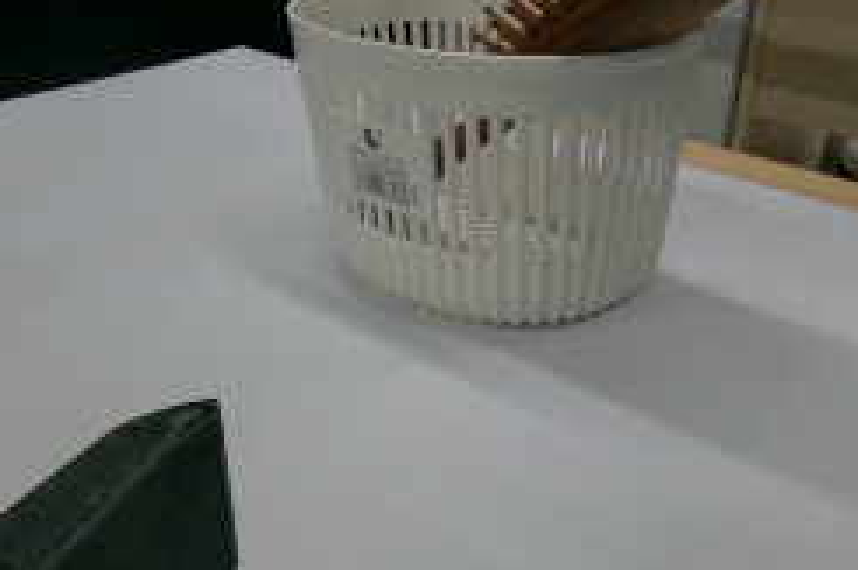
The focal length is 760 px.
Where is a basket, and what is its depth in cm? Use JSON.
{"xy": [495, 159], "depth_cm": 24.6}
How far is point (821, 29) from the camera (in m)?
1.302
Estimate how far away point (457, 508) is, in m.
0.216
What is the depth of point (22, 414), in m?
0.248
